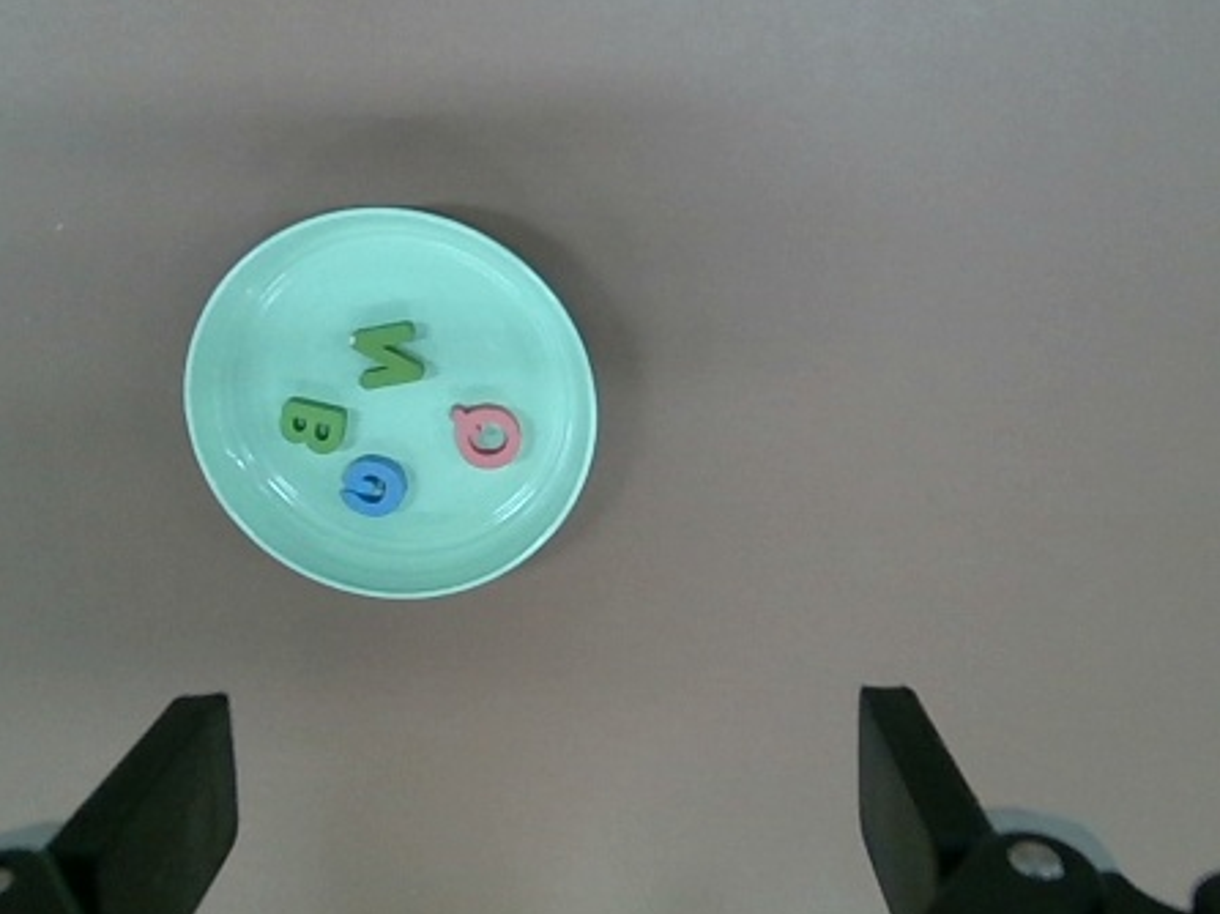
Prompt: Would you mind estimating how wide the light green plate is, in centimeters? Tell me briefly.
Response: Looks like 20 cm.

